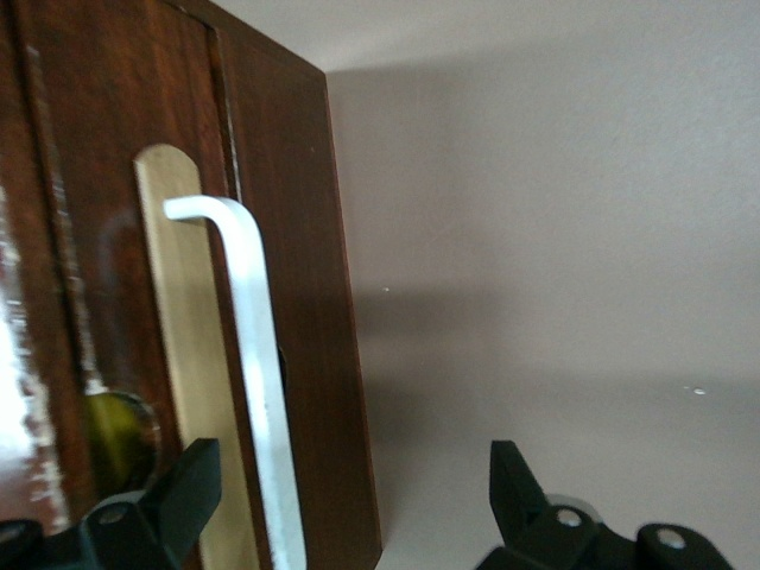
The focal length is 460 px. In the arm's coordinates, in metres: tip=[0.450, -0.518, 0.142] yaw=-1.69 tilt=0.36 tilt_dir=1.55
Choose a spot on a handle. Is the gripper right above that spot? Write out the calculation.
Handle: pixel (239, 228)
Where the gripper would land: (448, 357)
Error right in the image ≈ -0.038 m
Error up in the image ≈ 0.085 m
Image right, in the arm's axes = (cos(yaw), sin(yaw)) = (cos(-1.69), sin(-1.69)) = (-0.119, -0.993)
Image up, in the arm's axes = (-sin(yaw), cos(yaw)) = (0.993, -0.119)
Move = error right · image right + error up · image up = -0.038 · (-0.119, -0.993) + 0.085 · (0.993, -0.119) = (0.089, 0.028) m
Goal = tip + move = (0.450, -0.518) + (0.089, 0.028) = (0.539, -0.490) m
Distance to move = √(0.089² + 0.028²) = 0.093 m
Lined up (within 0.02 m)? 0.093 ≥ 0.02, so no
